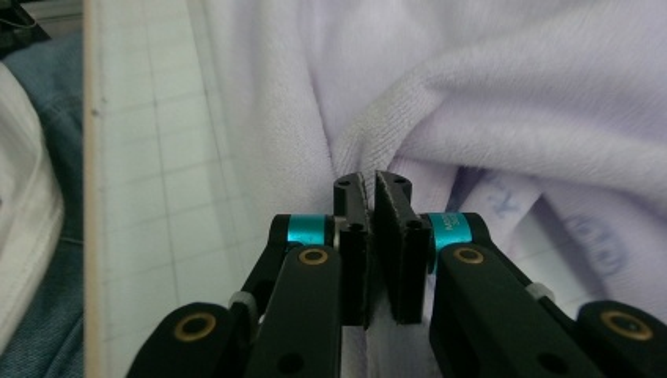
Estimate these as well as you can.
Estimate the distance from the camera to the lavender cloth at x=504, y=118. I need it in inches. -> 4.6
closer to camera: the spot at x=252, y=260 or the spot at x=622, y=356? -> spot at x=622, y=356
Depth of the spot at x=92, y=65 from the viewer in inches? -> 6.5
